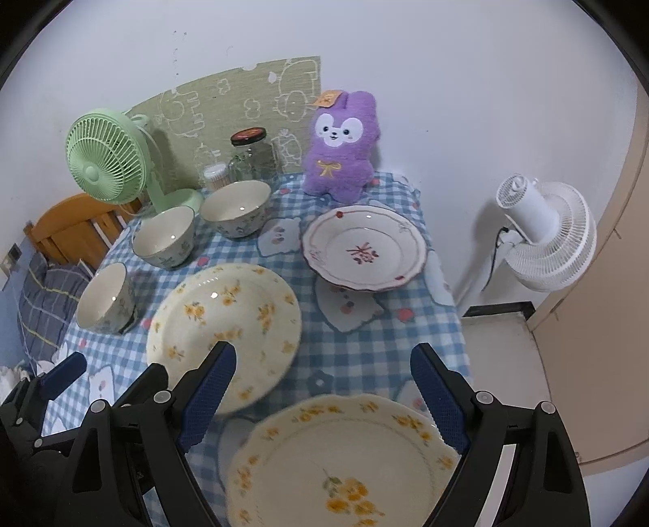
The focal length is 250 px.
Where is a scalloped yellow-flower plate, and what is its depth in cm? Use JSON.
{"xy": [242, 304], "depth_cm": 32.3}
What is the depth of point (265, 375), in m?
0.234
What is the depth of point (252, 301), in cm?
32.1
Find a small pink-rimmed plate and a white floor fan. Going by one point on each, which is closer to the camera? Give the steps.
Small pink-rimmed plate: pixel (361, 247), depth ≈ 38.0 cm
White floor fan: pixel (532, 255), depth ≈ 43.0 cm
Compare the depths: 38.0 < 43.0
Closer to the camera: small pink-rimmed plate
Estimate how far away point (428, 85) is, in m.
0.369
